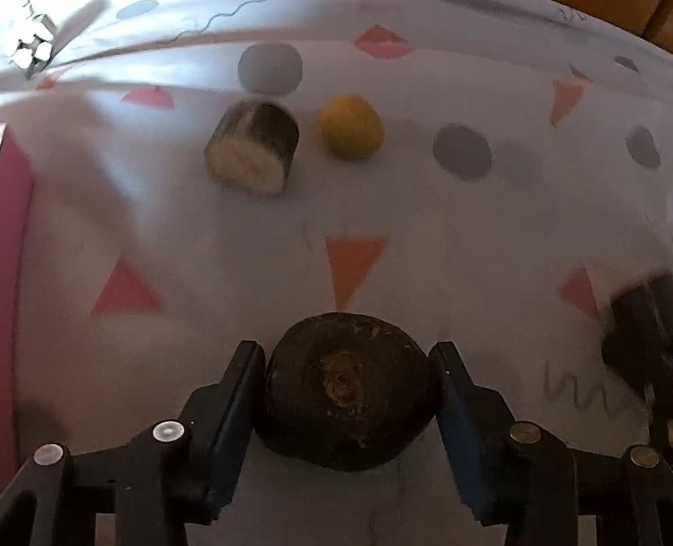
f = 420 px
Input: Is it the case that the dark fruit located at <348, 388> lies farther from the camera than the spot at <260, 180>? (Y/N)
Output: N
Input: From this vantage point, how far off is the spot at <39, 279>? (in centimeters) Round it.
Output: 12 centimeters
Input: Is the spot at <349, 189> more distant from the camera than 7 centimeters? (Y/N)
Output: Y
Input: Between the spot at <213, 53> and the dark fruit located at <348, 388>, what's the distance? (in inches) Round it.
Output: 6 inches
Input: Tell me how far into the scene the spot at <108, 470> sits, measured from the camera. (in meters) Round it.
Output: 0.07 meters
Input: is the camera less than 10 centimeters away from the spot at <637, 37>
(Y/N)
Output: N
